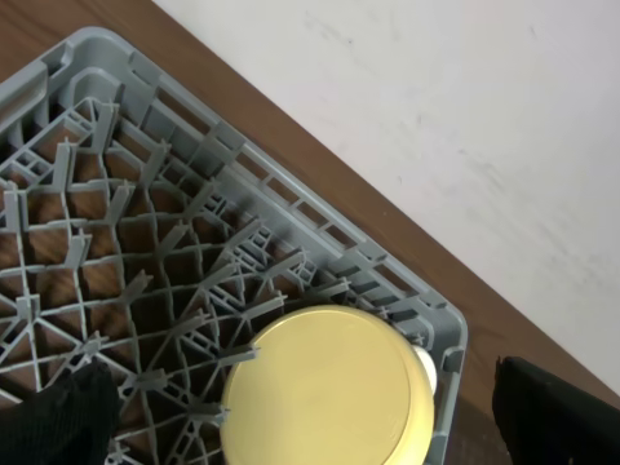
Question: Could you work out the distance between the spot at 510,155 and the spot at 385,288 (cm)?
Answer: around 22.0 cm

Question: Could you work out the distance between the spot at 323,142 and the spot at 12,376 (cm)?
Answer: around 44.5 cm

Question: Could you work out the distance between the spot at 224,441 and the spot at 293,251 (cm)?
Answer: around 22.6 cm

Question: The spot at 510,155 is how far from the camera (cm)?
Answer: around 50.5 cm

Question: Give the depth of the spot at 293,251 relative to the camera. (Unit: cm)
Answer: around 50.2 cm

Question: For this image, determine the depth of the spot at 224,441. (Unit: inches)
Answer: around 13.3 in

